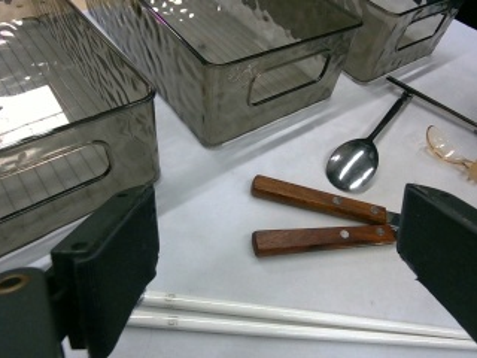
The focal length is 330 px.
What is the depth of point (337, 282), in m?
0.205
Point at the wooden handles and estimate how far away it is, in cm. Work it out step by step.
Pixel: (318, 200)
Edge pixels: (252, 184), (386, 218)
Apparent size = √((386 - 252)² + (218 - 184)²) = 138 px
True size ≈ 9.8 cm
Depth = focal length × true size / apparent size = 330 × 9.8 / 138 = 23.4 cm
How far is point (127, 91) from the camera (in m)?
0.212
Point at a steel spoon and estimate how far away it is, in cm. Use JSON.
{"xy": [352, 161], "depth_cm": 26.0}
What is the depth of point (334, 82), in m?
0.306
